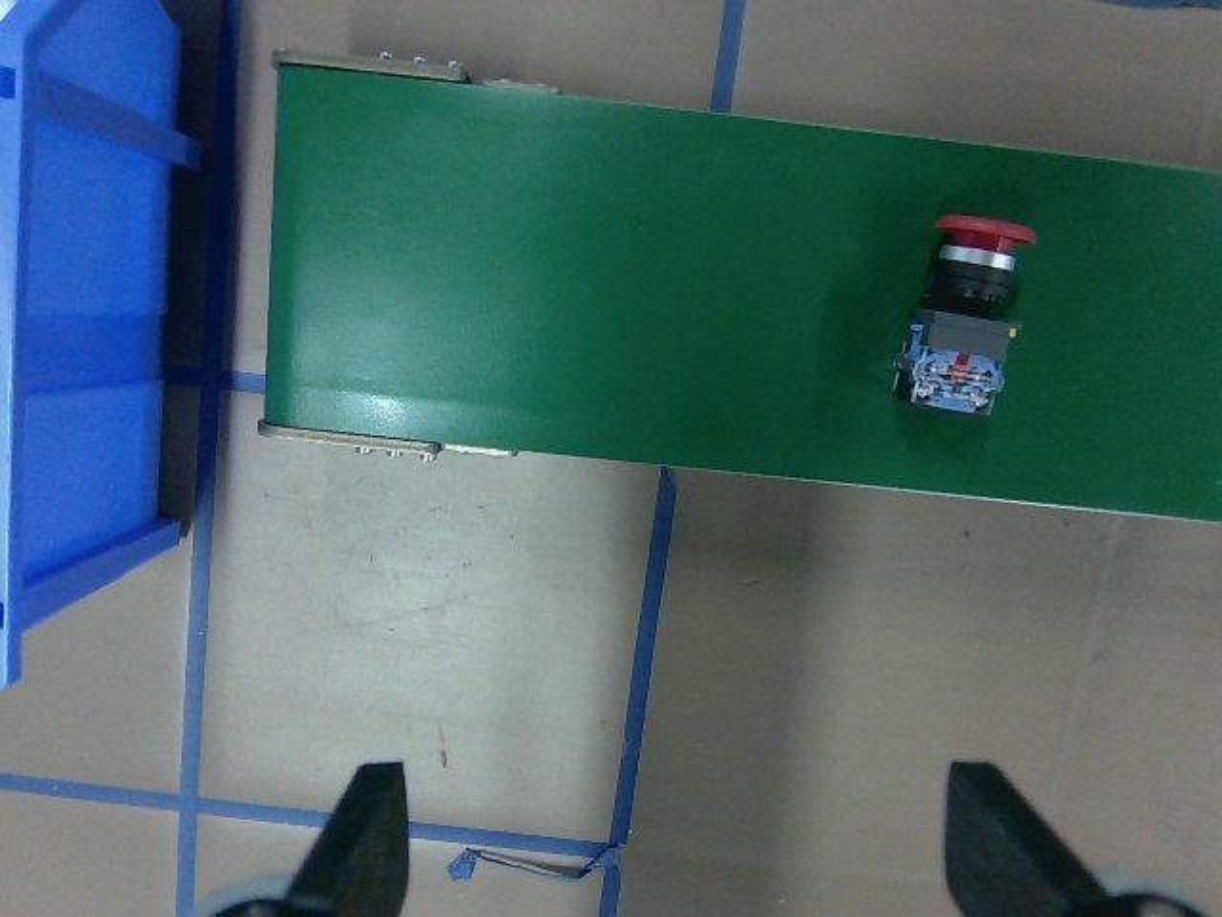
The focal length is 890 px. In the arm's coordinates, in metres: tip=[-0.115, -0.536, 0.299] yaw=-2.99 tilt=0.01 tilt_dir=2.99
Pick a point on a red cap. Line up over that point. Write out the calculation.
Red cap: at (969, 230)
Where the gripper would land: (637, 504)
Error right in the picture: about 0.136 m
Error up in the picture: about 0.125 m
Picture right, in the arm's axes = (cos(yaw), sin(yaw)) = (cos(-2.99), sin(-2.99)) = (-0.989, -0.151)
Picture up, in the arm's axes = (-sin(yaw), cos(yaw)) = (0.151, -0.989)
Move = error right * picture right + error up * picture up = 0.136 * (-0.989, -0.151) + 0.125 * (0.151, -0.989) = (-0.116, -0.144) m
Target = tip + move = (-0.115, -0.536) + (-0.116, -0.144) = (-0.231, -0.680) m
Distance to move = sqrt((-0.116)^2 + (-0.144)^2) = 0.185 m
Lined up already (within 0.02 m)? 0.185 >= 0.02, so no
